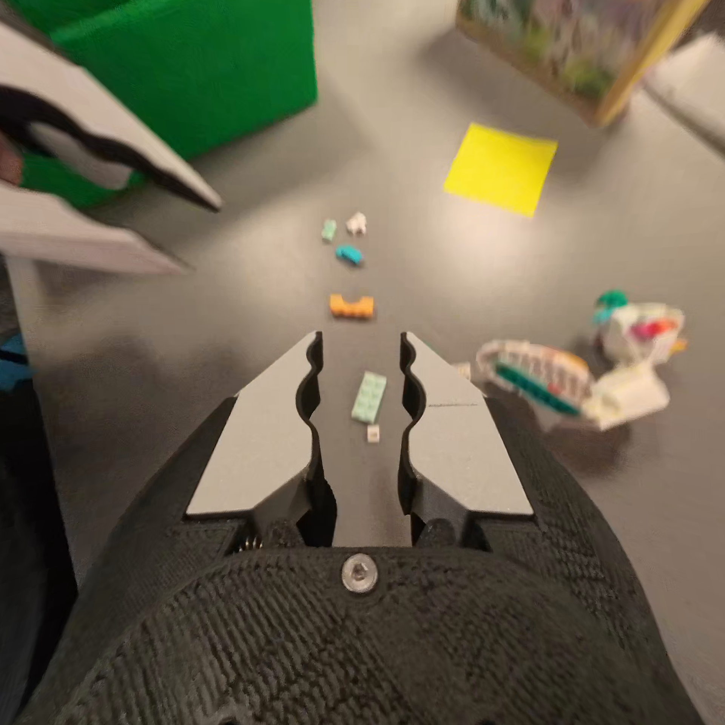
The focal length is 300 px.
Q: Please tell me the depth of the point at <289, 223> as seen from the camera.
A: 26.1 cm
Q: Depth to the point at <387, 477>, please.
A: 20.0 cm
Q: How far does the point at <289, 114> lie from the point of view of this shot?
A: 29.3 cm
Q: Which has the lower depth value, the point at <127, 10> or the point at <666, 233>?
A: The point at <127, 10>
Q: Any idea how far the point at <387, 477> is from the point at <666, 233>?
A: 28.8 cm
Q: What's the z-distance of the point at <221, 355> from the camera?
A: 22.9 cm
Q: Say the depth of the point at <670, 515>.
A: 18.6 cm
